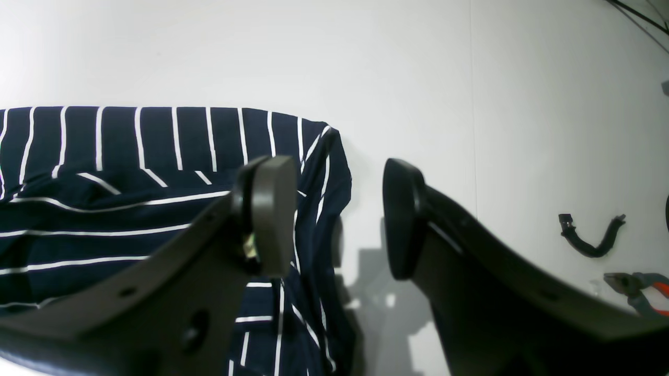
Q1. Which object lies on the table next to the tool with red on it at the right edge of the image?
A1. The curved black object

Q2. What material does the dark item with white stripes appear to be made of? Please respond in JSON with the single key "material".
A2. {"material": "fabric"}

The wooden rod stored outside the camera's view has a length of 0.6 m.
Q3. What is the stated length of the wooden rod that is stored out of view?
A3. The wooden rod is stated to be 0.6 m long.

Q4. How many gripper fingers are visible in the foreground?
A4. Two fingers

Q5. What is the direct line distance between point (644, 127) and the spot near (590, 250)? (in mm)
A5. 210

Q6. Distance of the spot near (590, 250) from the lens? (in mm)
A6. 349

